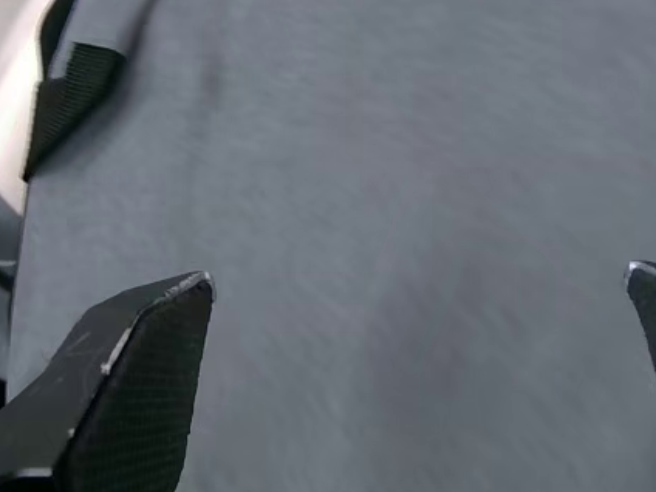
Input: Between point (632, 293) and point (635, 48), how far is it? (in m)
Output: Roughly 0.081 meters.
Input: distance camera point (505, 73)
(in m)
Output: I'd estimate 0.167 meters.
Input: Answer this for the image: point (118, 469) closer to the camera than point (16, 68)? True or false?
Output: true
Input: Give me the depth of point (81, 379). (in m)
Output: 0.066 meters or so.
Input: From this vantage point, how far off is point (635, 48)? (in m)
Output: Approximately 0.150 meters.
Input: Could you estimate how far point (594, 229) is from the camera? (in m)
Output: Depth: 0.143 meters.
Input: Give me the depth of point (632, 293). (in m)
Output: Estimated at 0.101 meters.
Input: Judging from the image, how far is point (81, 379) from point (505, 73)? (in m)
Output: The distance is about 0.140 meters.
